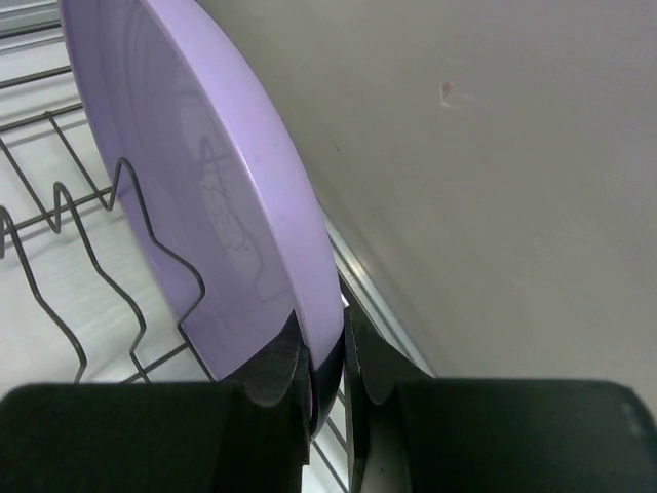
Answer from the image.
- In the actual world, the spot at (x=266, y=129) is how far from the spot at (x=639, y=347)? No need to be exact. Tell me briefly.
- Measured in 3D, the distance from the spot at (x=266, y=129) to the spot at (x=639, y=347) is 22 centimetres.
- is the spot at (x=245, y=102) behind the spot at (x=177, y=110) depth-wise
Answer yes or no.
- no
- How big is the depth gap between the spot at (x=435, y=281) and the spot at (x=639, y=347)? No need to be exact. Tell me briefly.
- Depth-wise, the spot at (x=435, y=281) exceeds the spot at (x=639, y=347) by 9 centimetres.
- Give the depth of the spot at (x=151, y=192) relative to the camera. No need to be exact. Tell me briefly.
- The distance between the lens and the spot at (x=151, y=192) is 22 centimetres.
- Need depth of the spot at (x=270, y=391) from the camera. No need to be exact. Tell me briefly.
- The range from the camera to the spot at (x=270, y=391) is 7 centimetres.
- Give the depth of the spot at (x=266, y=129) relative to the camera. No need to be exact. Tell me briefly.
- Along the camera's viewing axis, the spot at (x=266, y=129) is 10 centimetres out.
